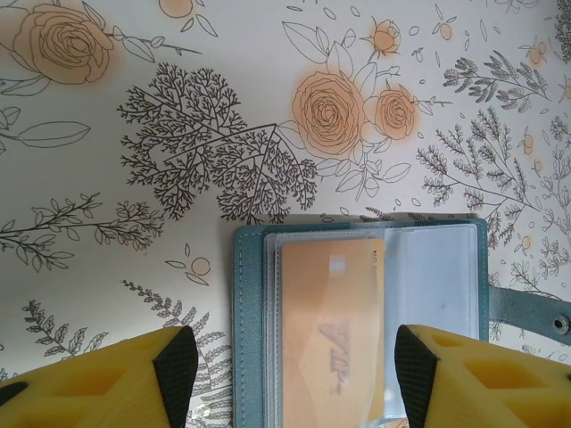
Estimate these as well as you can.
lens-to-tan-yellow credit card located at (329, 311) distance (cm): 15.0
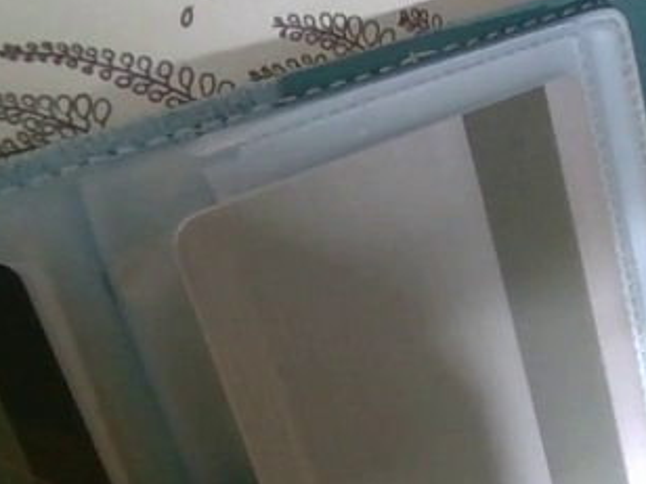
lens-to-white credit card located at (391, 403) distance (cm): 9.8
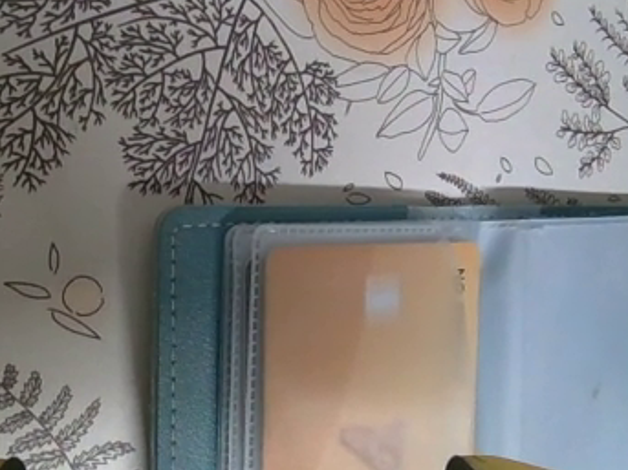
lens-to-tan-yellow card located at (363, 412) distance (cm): 14.2
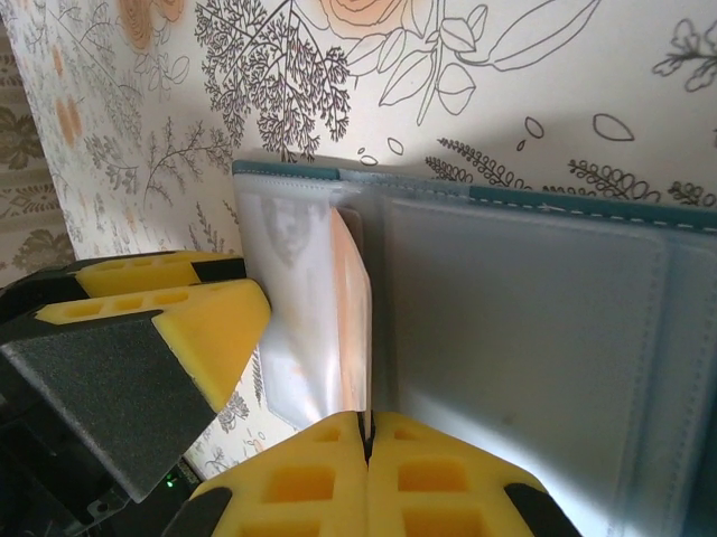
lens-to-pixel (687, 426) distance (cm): 7.2
